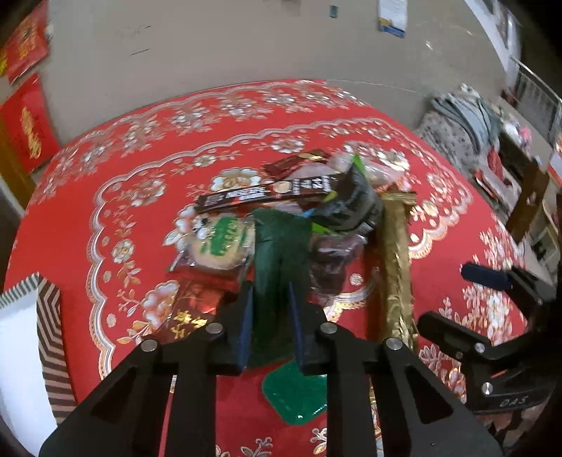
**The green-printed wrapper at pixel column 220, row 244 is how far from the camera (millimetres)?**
~165 mm

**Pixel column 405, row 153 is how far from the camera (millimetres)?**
~316 mm

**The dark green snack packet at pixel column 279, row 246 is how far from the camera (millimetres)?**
~127 mm

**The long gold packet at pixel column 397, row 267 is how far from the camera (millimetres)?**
~139 mm

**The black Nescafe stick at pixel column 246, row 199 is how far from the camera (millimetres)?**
~199 mm

